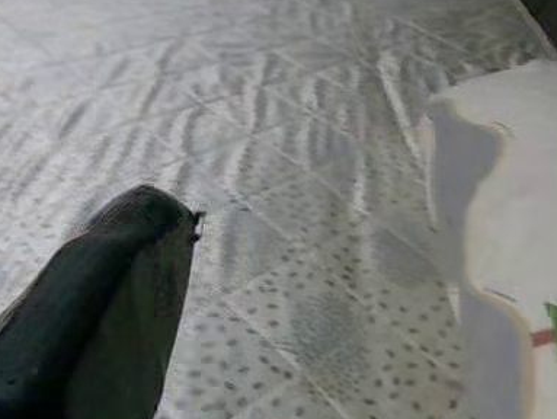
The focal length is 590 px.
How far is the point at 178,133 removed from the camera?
0.749 m

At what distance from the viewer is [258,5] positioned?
108.9cm

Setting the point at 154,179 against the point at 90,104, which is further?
the point at 90,104

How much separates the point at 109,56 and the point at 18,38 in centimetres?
14.2

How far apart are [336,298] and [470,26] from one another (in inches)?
29.11

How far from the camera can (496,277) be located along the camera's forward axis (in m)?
0.432

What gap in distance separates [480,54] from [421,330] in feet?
2.064

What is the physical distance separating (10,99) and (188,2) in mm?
411

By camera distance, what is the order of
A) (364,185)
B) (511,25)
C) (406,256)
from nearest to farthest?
(406,256) → (364,185) → (511,25)

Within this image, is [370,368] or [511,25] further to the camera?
[511,25]

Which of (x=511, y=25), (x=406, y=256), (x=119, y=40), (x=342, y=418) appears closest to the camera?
(x=342, y=418)

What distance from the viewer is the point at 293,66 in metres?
0.908

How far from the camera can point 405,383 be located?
486 millimetres

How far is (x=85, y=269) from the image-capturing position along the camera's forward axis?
0.234 ft

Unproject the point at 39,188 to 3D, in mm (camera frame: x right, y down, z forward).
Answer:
(-247, -22, 651)

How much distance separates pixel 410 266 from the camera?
1.936ft

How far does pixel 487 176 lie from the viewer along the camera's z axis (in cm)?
50.5

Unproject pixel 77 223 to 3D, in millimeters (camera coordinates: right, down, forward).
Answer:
(-195, 14, 609)

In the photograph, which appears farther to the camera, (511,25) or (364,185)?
(511,25)

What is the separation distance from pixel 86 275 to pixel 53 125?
2.376 feet

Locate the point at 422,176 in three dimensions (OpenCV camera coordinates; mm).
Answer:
(176, -39, 712)

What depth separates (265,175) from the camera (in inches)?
27.16

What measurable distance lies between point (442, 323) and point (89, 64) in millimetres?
614
